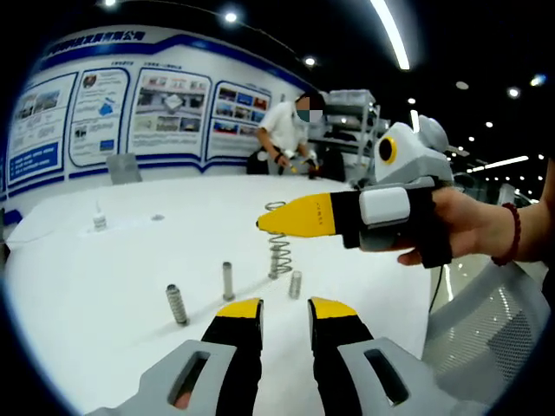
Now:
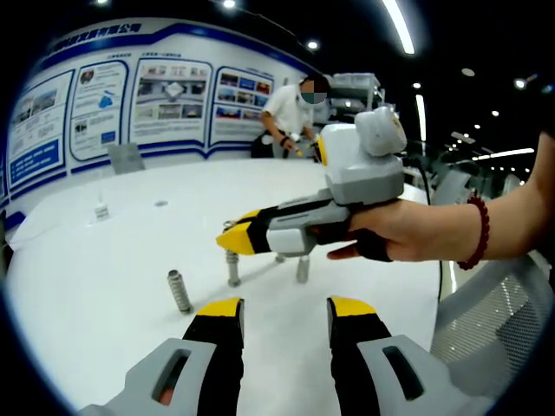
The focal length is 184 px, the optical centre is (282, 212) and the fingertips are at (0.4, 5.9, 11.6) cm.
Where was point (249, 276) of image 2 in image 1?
[243, 292]
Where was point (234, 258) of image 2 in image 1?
[229, 273]
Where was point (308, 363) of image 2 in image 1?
[299, 371]
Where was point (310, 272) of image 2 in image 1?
[301, 288]
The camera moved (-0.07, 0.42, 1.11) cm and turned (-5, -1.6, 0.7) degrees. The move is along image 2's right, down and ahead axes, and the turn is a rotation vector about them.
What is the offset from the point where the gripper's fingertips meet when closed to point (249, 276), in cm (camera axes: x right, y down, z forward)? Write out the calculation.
Match in image 1: (243, 292)
Lens distortion: small
With the camera's turn undone = (243, 292) rotated by (5, 1.6, -0.7) degrees = (250, 274)
Parallax in y = 274 − 276 = -2 px, too small to triangulate
Depth by eye ≈ 23.7 cm
Right of the camera ≈ -4.4 cm
Down from the camera ≈ 8.7 cm
From the fingertips = (right, down, depth) − fingertips = (-4.4, 8.7, 23.7) − (0.4, 5.9, 11.6) = (-4.8, 2.8, 12.1) cm
Would the fingertips close on that exact spot? no
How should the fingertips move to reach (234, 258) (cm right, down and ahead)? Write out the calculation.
Match in image 1: (229, 273)
Lens distortion: small
With the camera's turn undone = (229, 273) rotated by (5, 1.6, -0.7) degrees = (236, 256)
Parallax in x = 236 − 234 = 2 px, too small to triangulate
Depth by eye ≈ 20.2 cm
Right of the camera ≈ -5.4 cm
Down from the camera ≈ 5.3 cm
From the fingertips = (right, down, depth) − fingertips = (-5.4, 5.3, 20.2) − (0.4, 5.9, 11.6) = (-5.8, -0.6, 8.6) cm
Would the fingertips close on that exact spot? no
